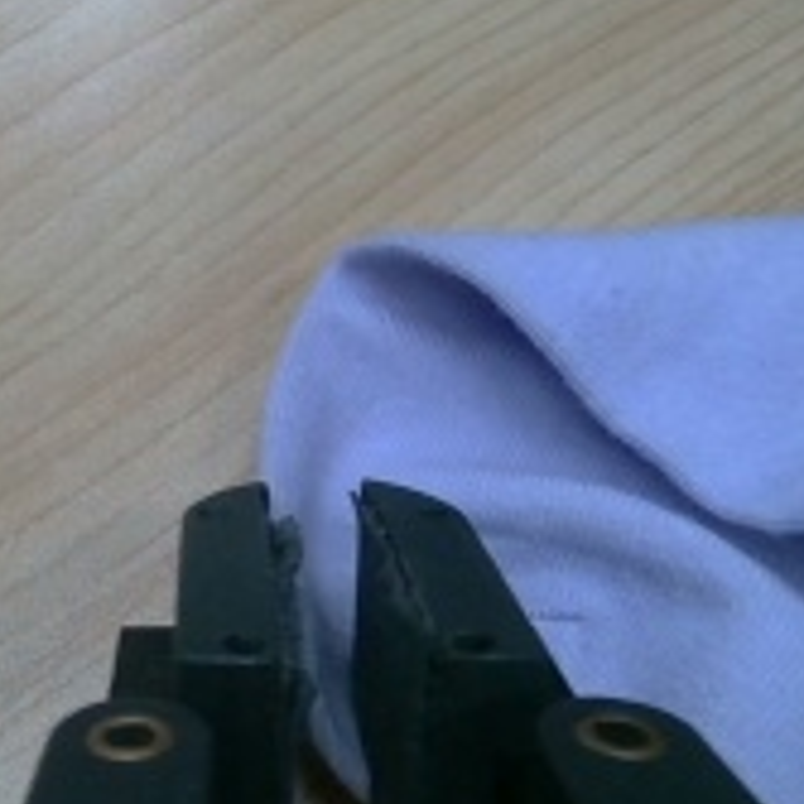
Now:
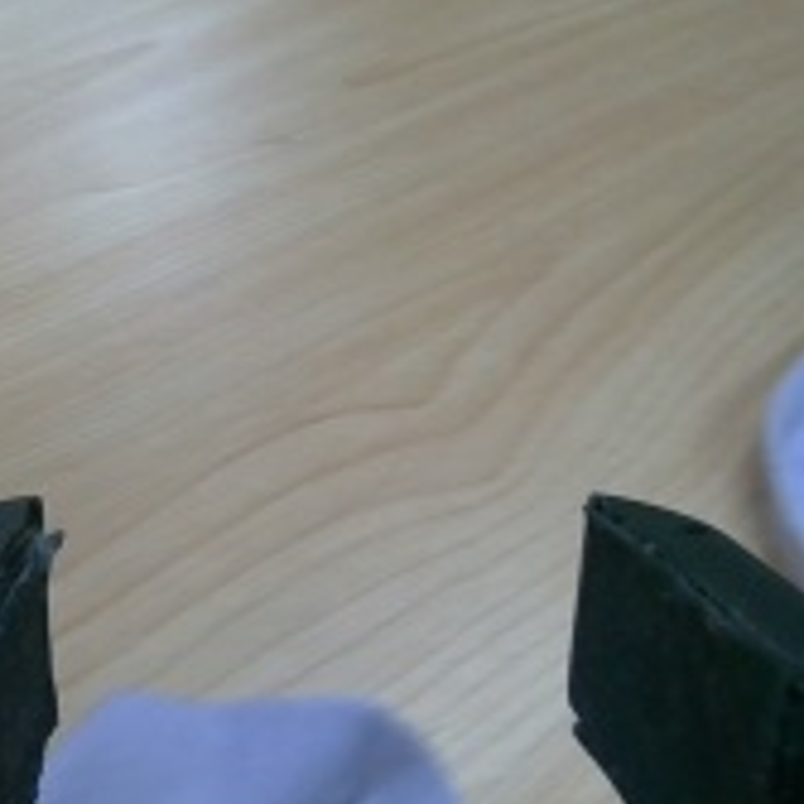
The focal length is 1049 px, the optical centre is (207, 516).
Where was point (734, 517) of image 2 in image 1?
[211, 442]
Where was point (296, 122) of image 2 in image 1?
out of view
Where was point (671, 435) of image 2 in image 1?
[154, 294]
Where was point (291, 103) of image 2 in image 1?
out of view
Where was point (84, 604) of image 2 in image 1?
out of view
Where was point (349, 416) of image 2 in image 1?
out of view
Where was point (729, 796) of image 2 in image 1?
on the gripper
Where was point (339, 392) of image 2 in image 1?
out of view
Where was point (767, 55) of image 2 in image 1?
out of view
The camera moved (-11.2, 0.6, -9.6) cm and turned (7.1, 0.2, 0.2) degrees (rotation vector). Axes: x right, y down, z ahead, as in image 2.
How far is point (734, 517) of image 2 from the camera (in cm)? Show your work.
In image 1: (211, 442)
Lens distortion: small
Without the rotation = (211, 442) rotated by (-7.1, -0.2, -0.2) degrees = (207, 572)
Shift in x = 207 − 734 = -527 px
Pixels from centre = 207 − 207 = 0 px
Depth = (focal length × move right − pixels from centre × move ahead) ÷ shift = (1049 × (-11.2) − 0 × (-9.6)) ÷ (-527) = (-11748.8 − 0) ÷ (-527) = -11748.8 ÷ (-527) = 22.3 cm
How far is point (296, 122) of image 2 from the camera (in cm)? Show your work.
In image 1: out of view, so can't triangulate
Depth ≈ 30.2 cm
